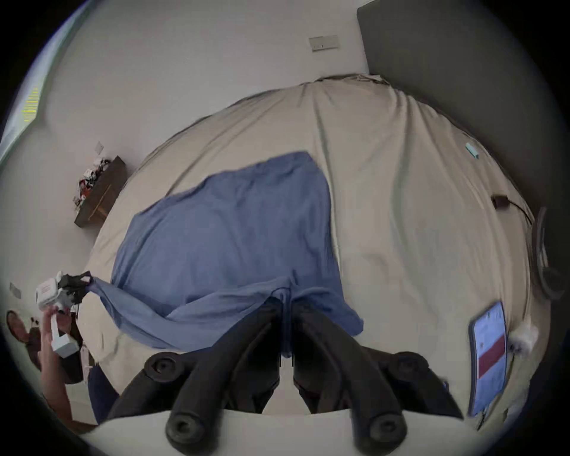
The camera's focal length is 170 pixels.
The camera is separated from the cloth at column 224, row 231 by 11.3 inches.
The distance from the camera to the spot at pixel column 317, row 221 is 9.4 inches.
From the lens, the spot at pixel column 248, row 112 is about 26.5 inches away.
